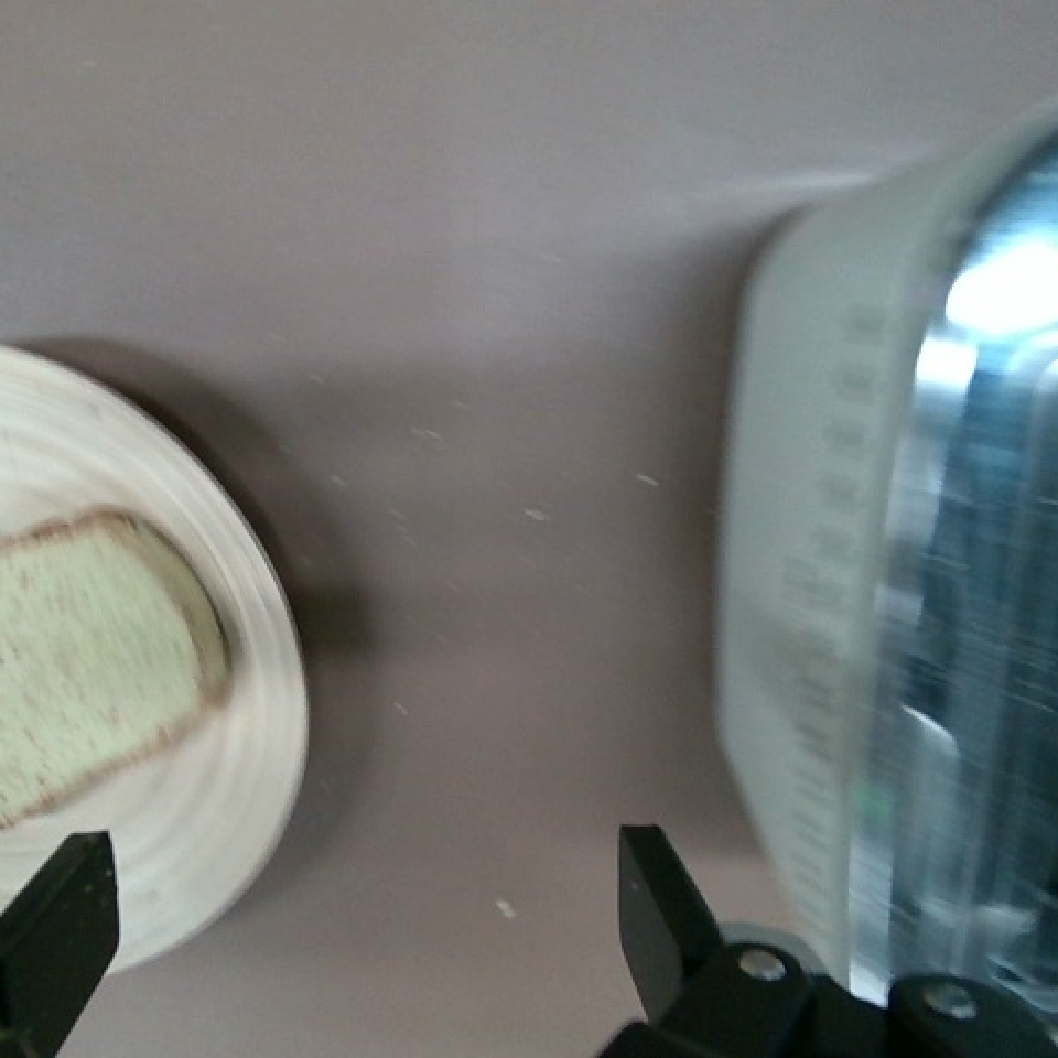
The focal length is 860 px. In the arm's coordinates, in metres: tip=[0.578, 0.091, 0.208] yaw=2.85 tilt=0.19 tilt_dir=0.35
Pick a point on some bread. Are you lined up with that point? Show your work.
Bread: at (69, 651)
Spot straight below the gripper: (468, 559)
Gap right in the picture ≈ -0.170 m
Gap up in the picture ≈ -0.038 m
Picture right, in the arm's axes = (cos(yaw), sin(yaw)) = (cos(2.85), sin(2.85)) = (-0.958, 0.287)
Picture up, in the arm's axes = (-sin(yaw), cos(yaw)) = (-0.287, -0.958)
Move = gap right · picture right + gap up · picture up = -0.170 · (-0.958, 0.287) + (-0.038) · (-0.287, -0.958) = (0.174, -0.012) m
Goal = tip + move = (0.578, 0.091) + (0.174, -0.012) = (0.752, 0.079) m
Distance to move = √(0.174² + (-0.012)²) = 0.174 m
Lined up (within 0.02 m)? 0.174 ≥ 0.02, so no
